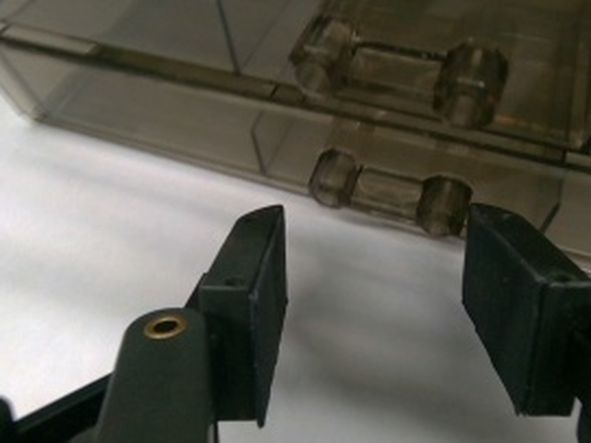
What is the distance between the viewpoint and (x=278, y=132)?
0.364ft

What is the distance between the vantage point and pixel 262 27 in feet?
0.286

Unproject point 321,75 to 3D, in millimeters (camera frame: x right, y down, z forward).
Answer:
(4, -24, 78)

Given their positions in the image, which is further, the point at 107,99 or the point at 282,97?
the point at 107,99

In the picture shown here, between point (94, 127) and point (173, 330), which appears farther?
point (94, 127)

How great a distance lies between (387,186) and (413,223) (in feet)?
0.062

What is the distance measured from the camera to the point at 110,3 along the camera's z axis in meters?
0.098

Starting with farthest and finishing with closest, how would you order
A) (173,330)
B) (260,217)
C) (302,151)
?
(302,151) > (260,217) > (173,330)

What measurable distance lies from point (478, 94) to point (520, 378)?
0.142ft

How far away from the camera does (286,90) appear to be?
9.8cm

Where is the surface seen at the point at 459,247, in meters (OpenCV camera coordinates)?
(0.041, 0.007, 0.116)

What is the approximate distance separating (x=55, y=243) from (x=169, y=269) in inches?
1.29

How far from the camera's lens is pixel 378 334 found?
107 millimetres

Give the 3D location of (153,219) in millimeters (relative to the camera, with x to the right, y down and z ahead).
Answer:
(-38, -1, 130)

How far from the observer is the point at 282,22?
84 mm

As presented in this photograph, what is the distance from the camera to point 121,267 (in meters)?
0.124

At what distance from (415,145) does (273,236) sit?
37mm

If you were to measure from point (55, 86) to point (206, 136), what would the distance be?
0.044 m

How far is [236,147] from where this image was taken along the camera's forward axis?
0.403 ft

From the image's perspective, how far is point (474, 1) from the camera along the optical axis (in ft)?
0.219

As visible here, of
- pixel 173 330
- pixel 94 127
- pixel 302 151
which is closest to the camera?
pixel 173 330

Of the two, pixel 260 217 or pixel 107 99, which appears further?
pixel 107 99
